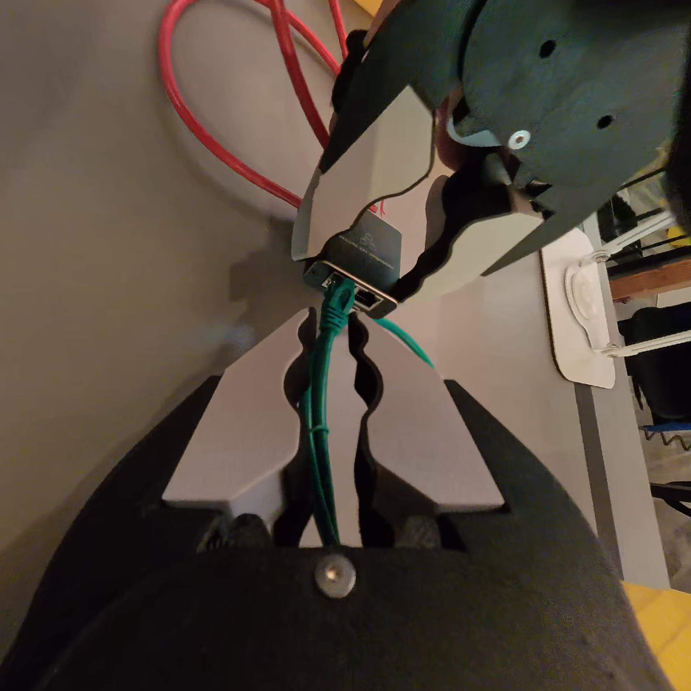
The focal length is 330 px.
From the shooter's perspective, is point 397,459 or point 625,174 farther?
point 625,174

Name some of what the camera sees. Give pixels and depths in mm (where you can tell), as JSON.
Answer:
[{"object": "stand", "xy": [580, 306], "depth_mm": 425}, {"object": "green cord", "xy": [316, 400]}, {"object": "yellow bin", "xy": [684, 658], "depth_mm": 209}, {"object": "switch", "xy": [370, 250], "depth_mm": 183}, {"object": "plug", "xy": [335, 297], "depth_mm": 152}]

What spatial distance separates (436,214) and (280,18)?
0.103 meters

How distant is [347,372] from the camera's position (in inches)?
8.43

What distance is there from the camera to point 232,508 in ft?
0.202

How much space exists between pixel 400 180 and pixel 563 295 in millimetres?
381

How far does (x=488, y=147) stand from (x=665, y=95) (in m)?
0.056

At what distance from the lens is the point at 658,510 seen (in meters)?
2.489

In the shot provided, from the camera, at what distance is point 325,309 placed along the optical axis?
14.8 centimetres

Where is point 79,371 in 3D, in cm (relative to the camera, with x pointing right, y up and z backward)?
(-11.1, -1.1, -13.4)

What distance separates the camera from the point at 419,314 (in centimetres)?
26.5

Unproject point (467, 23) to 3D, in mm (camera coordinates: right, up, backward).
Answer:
(32, 86, -91)

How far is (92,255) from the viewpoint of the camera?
0.144 m

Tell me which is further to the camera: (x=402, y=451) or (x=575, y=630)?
(x=402, y=451)

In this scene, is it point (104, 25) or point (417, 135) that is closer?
point (417, 135)

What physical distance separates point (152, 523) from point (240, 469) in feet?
0.057

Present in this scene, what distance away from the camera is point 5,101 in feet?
0.444

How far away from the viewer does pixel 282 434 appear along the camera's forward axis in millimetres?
76
